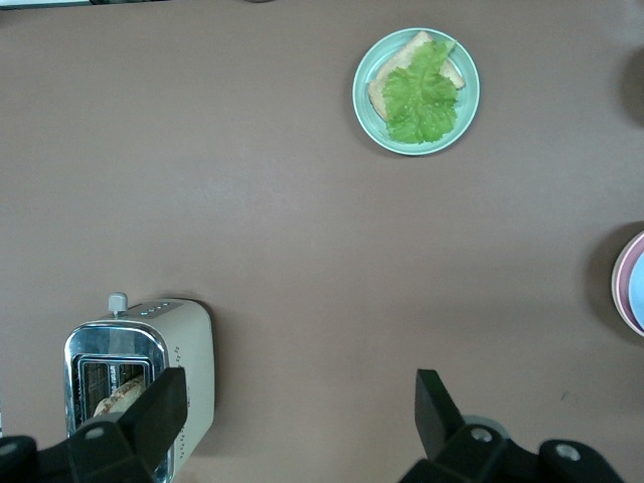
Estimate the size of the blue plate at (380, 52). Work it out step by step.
True size ≈ 20.3 cm
Edge pixels: (416, 28), (416, 155)
Apparent size = 155 − 28 = 127 px
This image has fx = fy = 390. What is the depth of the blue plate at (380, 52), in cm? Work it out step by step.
Depth = focal length × true size / apparent size = 390 × 20.3 / 127 = 62.3 cm
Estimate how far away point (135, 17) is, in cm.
67.1
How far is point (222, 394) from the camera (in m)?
0.701
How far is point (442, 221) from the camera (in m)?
0.648
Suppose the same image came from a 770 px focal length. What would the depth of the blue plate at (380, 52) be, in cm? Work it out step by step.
Depth = focal length × true size / apparent size = 770 × 20.3 / 127 = 123.1 cm
